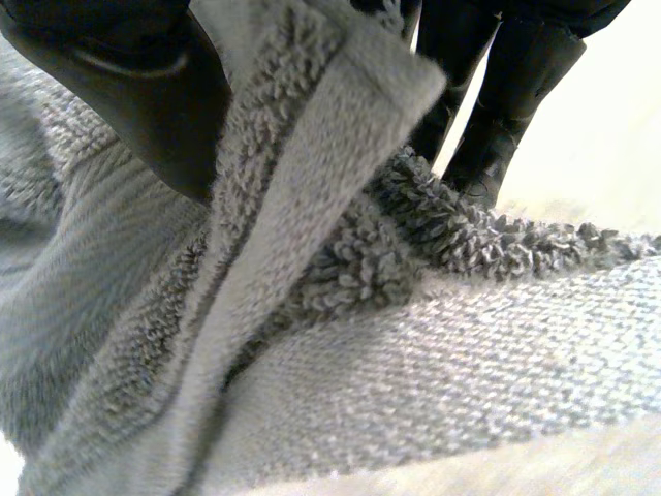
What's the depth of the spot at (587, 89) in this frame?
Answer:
49.5 cm
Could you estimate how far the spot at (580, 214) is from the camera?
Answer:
47.7 cm
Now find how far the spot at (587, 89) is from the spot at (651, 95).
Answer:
7.0 cm
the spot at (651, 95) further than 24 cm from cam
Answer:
yes
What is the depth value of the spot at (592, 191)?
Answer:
47.8 cm
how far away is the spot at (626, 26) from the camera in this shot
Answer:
49.8 cm
